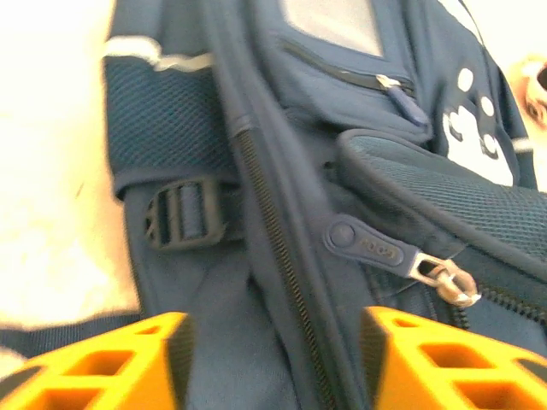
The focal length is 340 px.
(1) Depth-wise, which is further back, the spot at (285, 98) or the spot at (373, 13)?
Solution: The spot at (373, 13).
(2) How far is the spot at (155, 240) from me, looking through this camera? I need it in cm. No need to be exact.
Solution: 16 cm.
(3) How far is the spot at (380, 36) located from the spot at (285, 98)? I need it in cm. No need to be exact.
Solution: 10 cm.
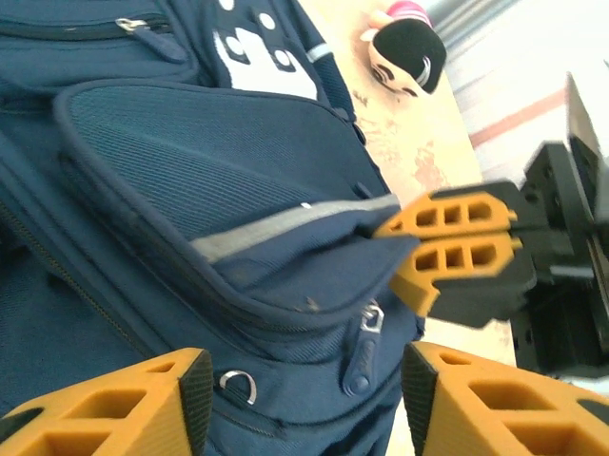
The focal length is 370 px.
(4) Depth-wise, which is further back, the spot at (465, 57) or the spot at (176, 354)?
Solution: The spot at (465, 57).
(5) How far is the spot at (383, 95) from me, looking through this camera? I need it in cm. No need to be exact.
Solution: 56 cm.
(6) How far is the spot at (465, 57) located from the spot at (79, 63)? I need it in cm. No need to be exact.
Solution: 81 cm.
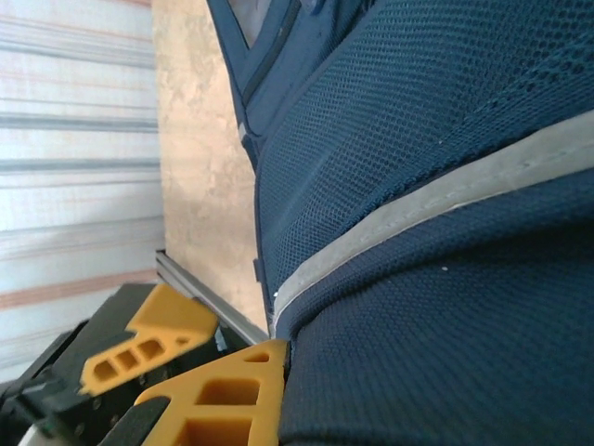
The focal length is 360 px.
(7) Depth-wise, which is further back, the spot at (218, 51) or the spot at (120, 15)?
Solution: The spot at (120, 15).
(8) How far is the spot at (188, 385) from me, looking through this camera? I need it in cm. No need to be exact.
Solution: 7 cm.
(9) How far is the spot at (218, 51) located from the spot at (51, 325)? I need it in cm. No need to be exact.
Solution: 60 cm.
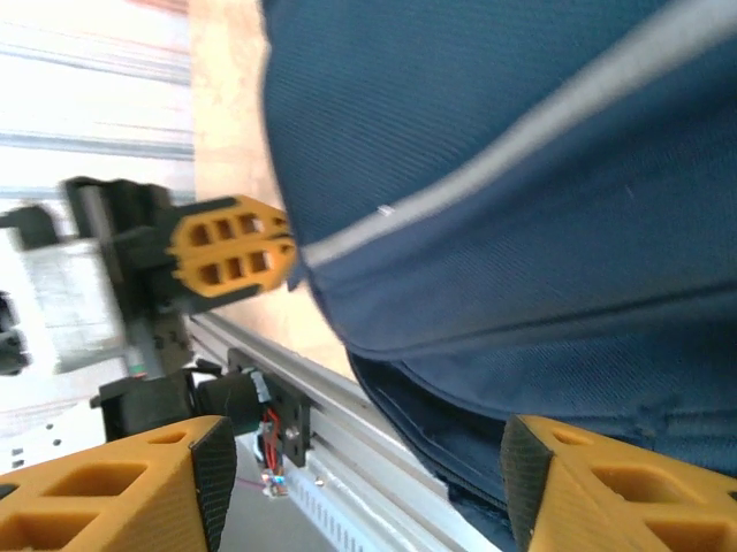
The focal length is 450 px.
(10) Depth-wise, which is further back, the spot at (662, 73) or the spot at (394, 462)?
Solution: The spot at (394, 462).
(11) How far is the spot at (498, 476) from me, looking through this camera? I need it in cm. No need to be exact.
Solution: 15 cm.
(12) How far is the spot at (644, 82) located from the spot at (498, 476)? I need it in cm. No need to be exact.
Solution: 12 cm.
